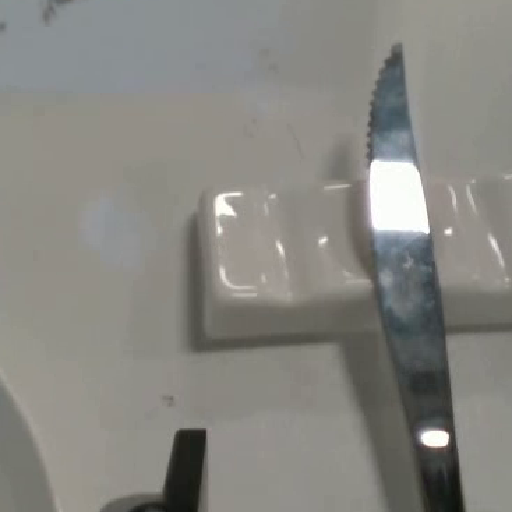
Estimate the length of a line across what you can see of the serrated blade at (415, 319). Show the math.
Physical size ≈ 1.5 cm
Endpoints: (382, 324), (443, 315)
Size in pixels = √((443 − 382)² + (324 − 315)²) = 62 px
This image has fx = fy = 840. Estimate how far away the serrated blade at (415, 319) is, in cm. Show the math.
Distance = focal length × physical size / size in pixels = 840 × 1.5 / 62 = 20.3 cm
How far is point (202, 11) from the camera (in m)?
0.27
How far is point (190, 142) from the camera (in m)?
0.25
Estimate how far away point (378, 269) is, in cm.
21.5
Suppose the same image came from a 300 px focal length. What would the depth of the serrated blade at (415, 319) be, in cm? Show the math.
Distance = focal length × physical size / size in pixels = 300 × 1.5 / 62 = 7.3 cm
